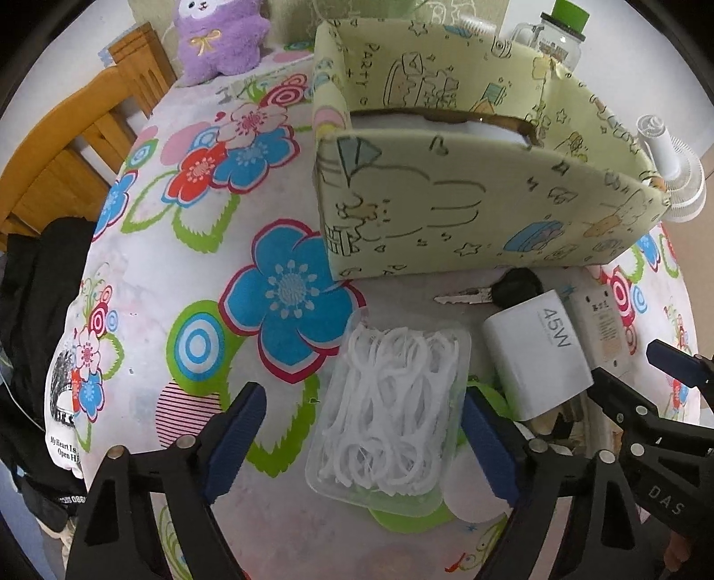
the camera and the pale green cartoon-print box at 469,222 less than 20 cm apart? Yes.
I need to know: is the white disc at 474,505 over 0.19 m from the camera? No.
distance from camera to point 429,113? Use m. ~0.178 m.
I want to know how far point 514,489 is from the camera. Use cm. ~5.5 cm.
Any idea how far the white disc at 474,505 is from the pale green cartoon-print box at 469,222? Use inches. ~4.9 in.
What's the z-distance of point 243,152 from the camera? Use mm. ~180 mm.
